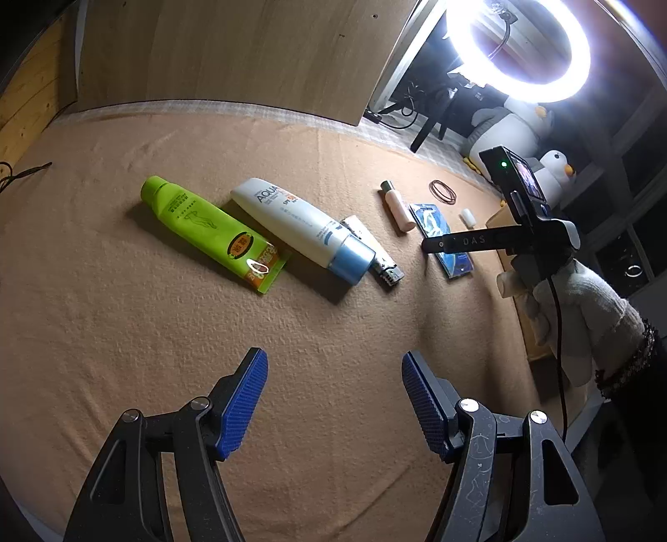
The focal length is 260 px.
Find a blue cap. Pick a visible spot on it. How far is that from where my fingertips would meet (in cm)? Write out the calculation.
Where the fingertips would meet: pixel (334, 351), depth ≈ 13.1 cm
Blue cap: pixel (353, 258), depth ≈ 21.2 cm
Ahead = object depth − fingertip depth = 21.2 − 13.1 = 8.1 cm
Right of the fingertips ≈ 1.5 cm
Down from the fingertips ≈ -5.6 cm
Total distance = √(ahead² + right² + down²) = √(8.1² + 1.5² + (-5.6)²) = 10.0 cm
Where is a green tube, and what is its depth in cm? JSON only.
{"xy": [223, 238], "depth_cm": 19.4}
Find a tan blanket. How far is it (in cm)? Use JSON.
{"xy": [116, 317], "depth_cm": 14.4}
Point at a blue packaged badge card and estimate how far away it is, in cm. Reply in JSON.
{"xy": [432, 222], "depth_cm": 31.3}
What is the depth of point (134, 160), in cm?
20.4
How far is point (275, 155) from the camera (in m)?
0.28
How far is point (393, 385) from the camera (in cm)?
20.3
